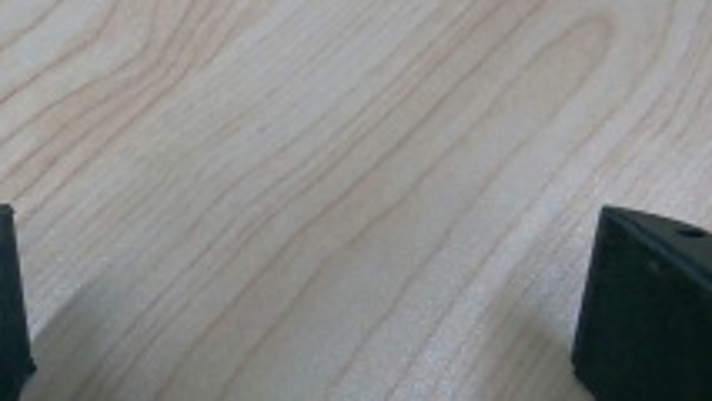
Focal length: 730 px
(1) How far does the spot at pixel (302, 121) lie from the point of view of this shot? In centimetres, please.
Solution: 12.2cm
(2) Compared with the spot at pixel (616, 5), is the spot at pixel (305, 232) farther from the camera? Return a boolean.
Solution: false
(3) So how far away from us is the spot at pixel (295, 279) in this picture? In centimetres, please.
Solution: 10.8cm
